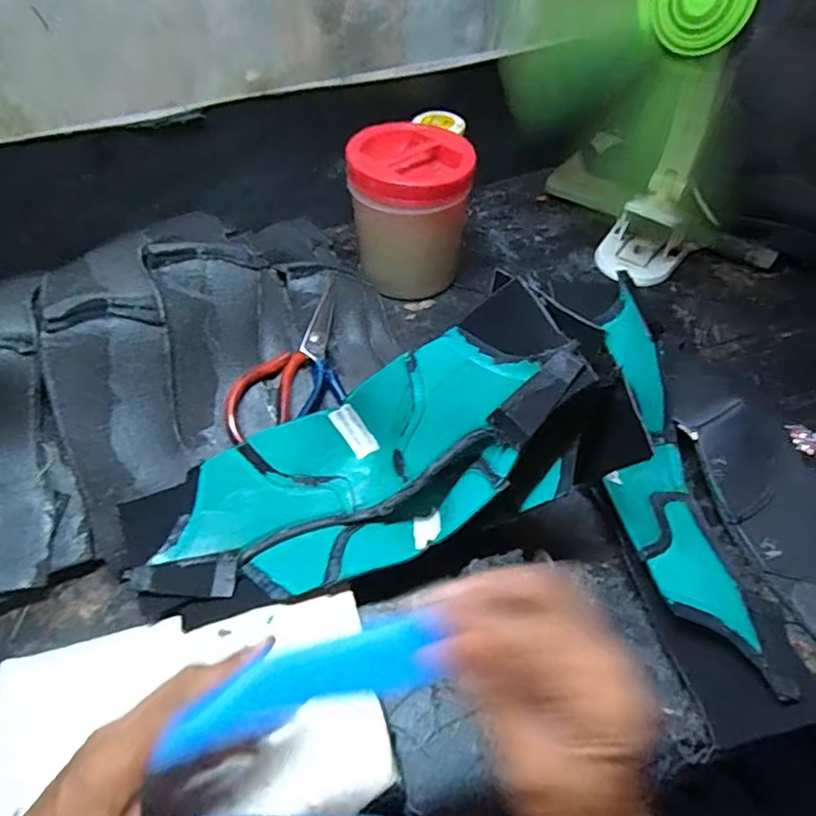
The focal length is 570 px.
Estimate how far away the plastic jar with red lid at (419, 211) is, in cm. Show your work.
Edges: (410, 121), (410, 301)
True size ≈ 18.7 cm
Size in the image = 301 − 121 = 180 px
Distance from the camera = focal length × true size ÷ size in the image = 570 × 18.7 ÷ 180 = 59.2 cm
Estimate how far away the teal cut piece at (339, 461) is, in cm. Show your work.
Edges: (143, 591), (583, 357)
True size ≈ 34.9 cm
Size in the image = √((583 − 143)² + (591 − 357)²) = 498 px
Distance from the camera = focal length × true size ÷ size in the image = 570 × 34.9 ÷ 498 = 39.9 cm
